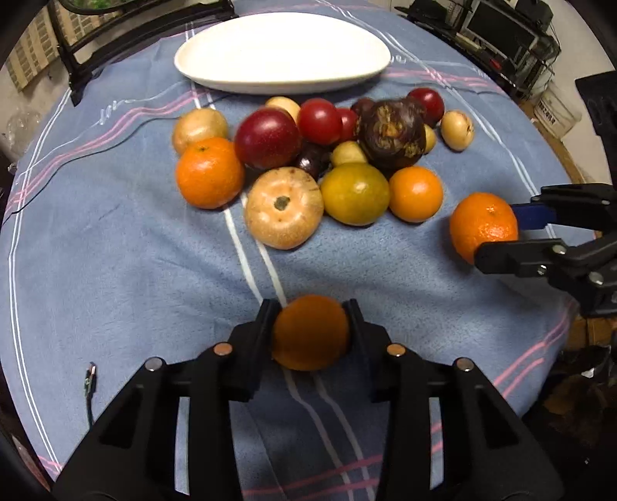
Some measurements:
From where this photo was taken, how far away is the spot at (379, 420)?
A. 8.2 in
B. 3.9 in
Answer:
B.
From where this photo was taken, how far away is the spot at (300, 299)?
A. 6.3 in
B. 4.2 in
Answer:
B.
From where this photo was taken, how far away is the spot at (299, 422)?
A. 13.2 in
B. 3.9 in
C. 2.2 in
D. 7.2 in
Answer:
B.
